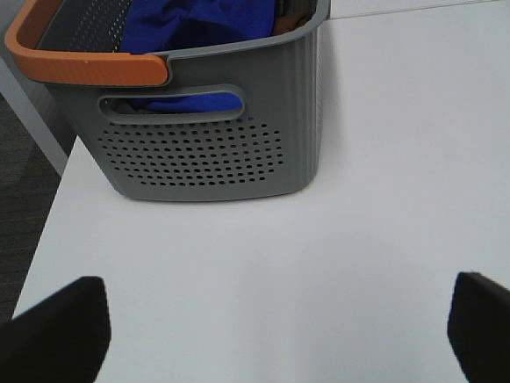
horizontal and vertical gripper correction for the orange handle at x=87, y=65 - 5.4in left, 1.8in up
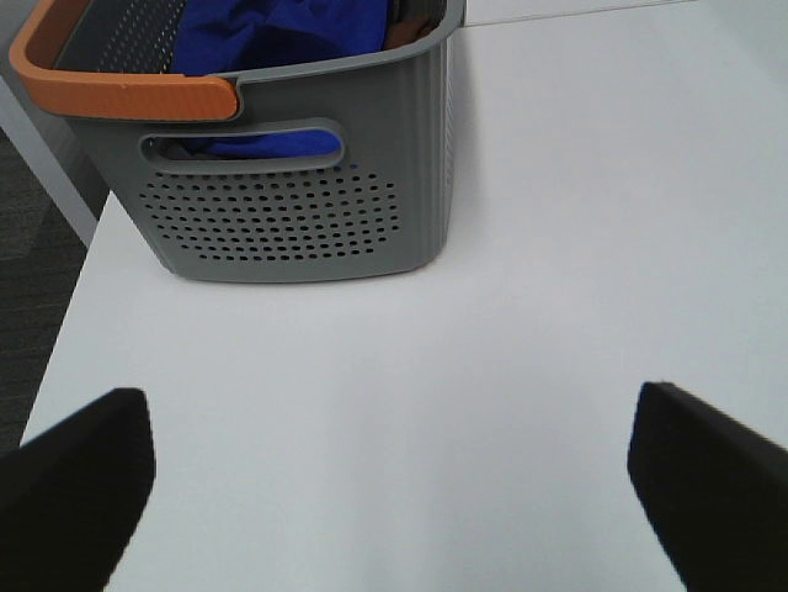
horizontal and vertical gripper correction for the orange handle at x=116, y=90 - 5.5in left, 1.8in up
